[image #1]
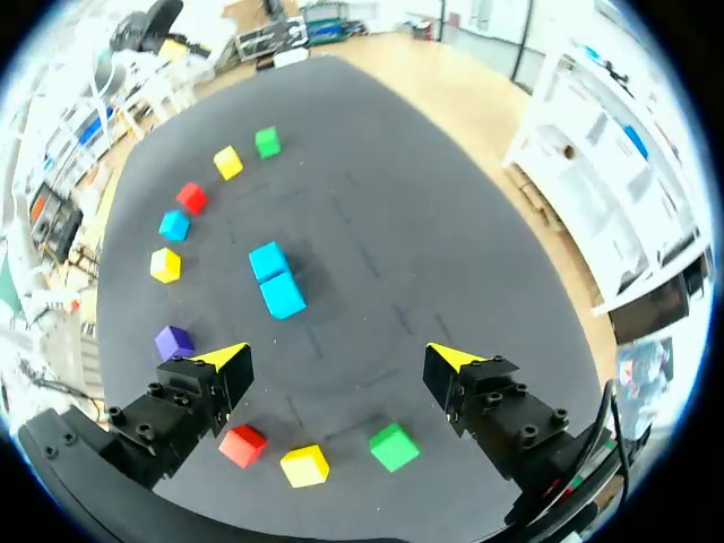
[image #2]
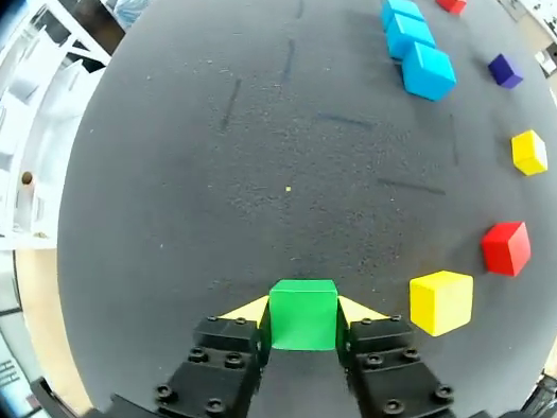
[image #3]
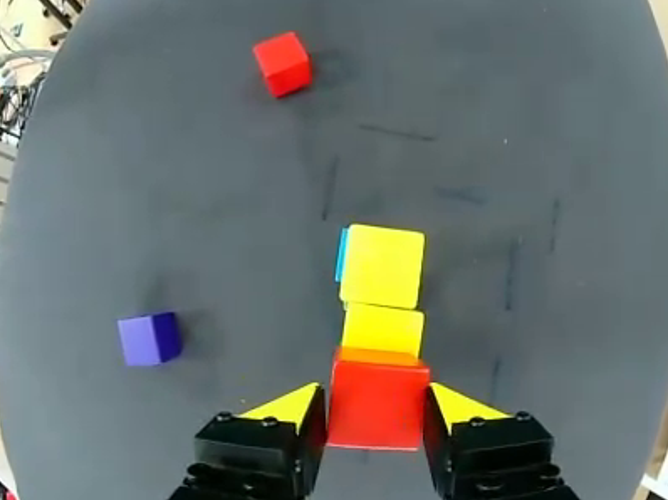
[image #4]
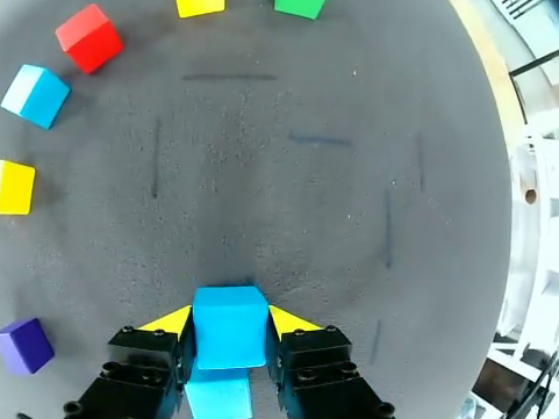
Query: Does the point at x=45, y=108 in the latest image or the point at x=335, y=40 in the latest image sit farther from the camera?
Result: The point at x=335, y=40 in the latest image
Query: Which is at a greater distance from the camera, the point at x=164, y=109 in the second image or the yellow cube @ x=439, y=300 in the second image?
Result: The point at x=164, y=109 in the second image
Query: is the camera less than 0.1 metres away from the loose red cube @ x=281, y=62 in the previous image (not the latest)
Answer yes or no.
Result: No
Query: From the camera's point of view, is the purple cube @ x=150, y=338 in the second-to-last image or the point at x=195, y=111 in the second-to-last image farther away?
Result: The point at x=195, y=111 in the second-to-last image
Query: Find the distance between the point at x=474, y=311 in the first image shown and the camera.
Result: 0.214 metres
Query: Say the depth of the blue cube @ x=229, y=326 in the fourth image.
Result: 0.084 metres
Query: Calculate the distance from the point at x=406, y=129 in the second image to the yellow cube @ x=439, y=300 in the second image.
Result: 0.110 metres
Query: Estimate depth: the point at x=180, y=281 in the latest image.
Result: 0.110 metres
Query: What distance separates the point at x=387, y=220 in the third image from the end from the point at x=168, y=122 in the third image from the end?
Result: 0.162 metres
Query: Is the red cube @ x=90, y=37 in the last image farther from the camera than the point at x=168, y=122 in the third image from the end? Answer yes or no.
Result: No
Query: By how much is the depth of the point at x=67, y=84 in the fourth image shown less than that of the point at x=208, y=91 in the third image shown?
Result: 0.142 metres
